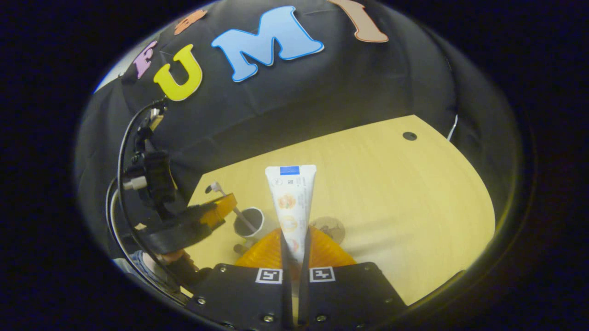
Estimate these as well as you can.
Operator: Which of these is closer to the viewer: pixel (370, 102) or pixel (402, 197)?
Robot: pixel (402, 197)
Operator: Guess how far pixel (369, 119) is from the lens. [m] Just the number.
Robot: 0.480
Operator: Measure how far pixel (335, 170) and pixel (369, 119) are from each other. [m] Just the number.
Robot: 0.292
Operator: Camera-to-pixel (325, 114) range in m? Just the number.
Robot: 0.484
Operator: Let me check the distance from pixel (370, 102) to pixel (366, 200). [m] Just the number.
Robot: 0.390
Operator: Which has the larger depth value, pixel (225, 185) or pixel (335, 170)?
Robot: pixel (225, 185)
